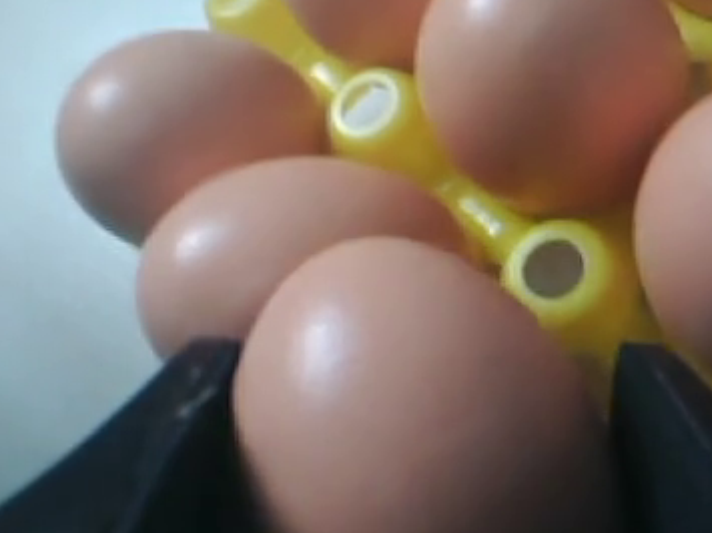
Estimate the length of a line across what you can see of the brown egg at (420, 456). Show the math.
True size ≈ 3.7 cm
Endpoints: (248, 472), (604, 440)
Apparent size = √((604 − 248)² + (472 − 440)²) = 357 px
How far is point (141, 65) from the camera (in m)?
0.168
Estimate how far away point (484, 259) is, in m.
0.161
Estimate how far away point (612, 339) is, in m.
0.144
